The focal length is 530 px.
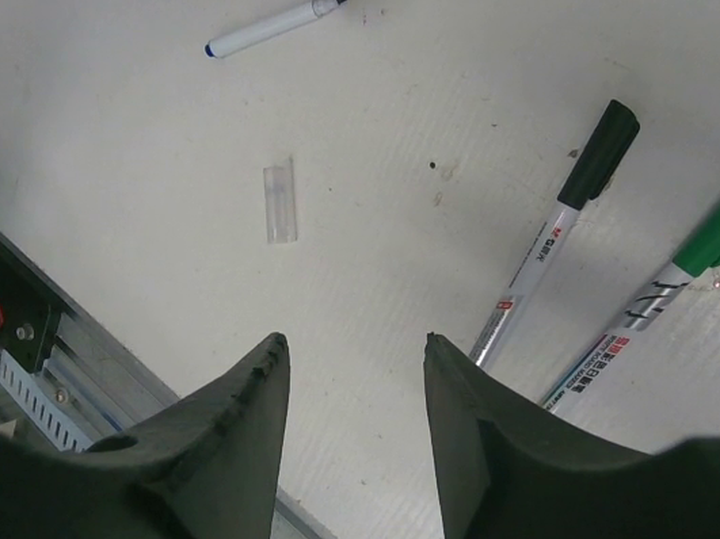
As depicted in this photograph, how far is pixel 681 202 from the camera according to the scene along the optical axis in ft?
0.65

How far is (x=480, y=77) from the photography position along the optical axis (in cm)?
22.8

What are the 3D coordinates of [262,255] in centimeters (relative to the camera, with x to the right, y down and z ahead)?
(-5.4, -0.8, 29.3)

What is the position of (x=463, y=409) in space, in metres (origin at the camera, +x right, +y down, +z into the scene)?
(0.018, 0.025, 0.093)

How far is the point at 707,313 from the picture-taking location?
196mm

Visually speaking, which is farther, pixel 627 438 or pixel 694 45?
pixel 627 438

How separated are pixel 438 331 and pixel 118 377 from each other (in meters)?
0.24

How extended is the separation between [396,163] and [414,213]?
25mm

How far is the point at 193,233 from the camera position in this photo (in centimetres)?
31.6

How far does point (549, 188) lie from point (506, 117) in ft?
0.12

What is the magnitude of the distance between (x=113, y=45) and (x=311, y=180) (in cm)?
17.3

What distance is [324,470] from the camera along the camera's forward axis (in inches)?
11.29

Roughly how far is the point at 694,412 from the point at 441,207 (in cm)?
13.1

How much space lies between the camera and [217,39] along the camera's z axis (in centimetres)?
28.6

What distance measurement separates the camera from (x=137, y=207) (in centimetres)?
33.7

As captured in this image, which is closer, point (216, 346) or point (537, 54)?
point (537, 54)

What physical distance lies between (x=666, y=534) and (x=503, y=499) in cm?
3.1

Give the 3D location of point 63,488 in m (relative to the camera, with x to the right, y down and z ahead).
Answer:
(-0.024, 0.017, 0.041)

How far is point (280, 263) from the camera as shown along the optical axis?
0.29 m

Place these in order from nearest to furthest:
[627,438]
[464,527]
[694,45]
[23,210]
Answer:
1. [464,527]
2. [694,45]
3. [627,438]
4. [23,210]

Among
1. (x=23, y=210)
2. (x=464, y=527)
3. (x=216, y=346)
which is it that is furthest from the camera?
(x=23, y=210)

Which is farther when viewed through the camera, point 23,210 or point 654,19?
point 23,210

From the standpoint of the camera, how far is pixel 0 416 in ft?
1.47
